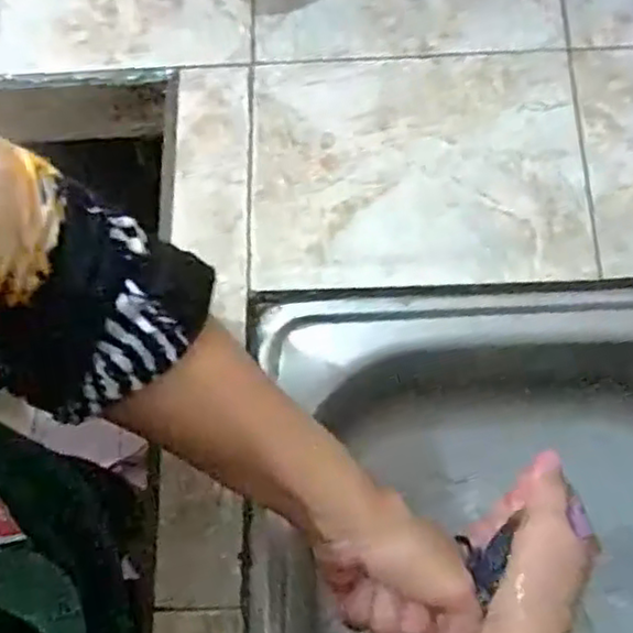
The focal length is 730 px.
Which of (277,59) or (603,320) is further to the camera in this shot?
(277,59)

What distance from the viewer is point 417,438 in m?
0.596

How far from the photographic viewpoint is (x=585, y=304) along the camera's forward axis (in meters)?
0.523

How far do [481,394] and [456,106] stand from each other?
0.228m

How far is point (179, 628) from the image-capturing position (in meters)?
0.449

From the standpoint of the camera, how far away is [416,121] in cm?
55.4

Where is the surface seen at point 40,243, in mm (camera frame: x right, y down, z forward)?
(-117, -31, 314)

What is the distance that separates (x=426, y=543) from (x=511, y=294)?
0.680 ft

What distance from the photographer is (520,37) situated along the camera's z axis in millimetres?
570

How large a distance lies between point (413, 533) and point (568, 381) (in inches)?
9.14

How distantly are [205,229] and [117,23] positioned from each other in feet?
0.653

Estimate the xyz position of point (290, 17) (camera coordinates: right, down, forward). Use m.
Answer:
(-0.021, -0.242, 0.589)

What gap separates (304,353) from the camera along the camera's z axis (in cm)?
53.0

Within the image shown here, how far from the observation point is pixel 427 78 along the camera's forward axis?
1.851ft

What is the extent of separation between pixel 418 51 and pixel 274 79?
0.381ft

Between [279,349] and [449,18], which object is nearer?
[279,349]

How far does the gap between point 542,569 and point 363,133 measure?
33.4cm

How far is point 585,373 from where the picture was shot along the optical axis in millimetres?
552

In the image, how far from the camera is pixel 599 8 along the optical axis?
1.880 feet

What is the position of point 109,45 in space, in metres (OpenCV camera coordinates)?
(-0.165, -0.217, 0.590)
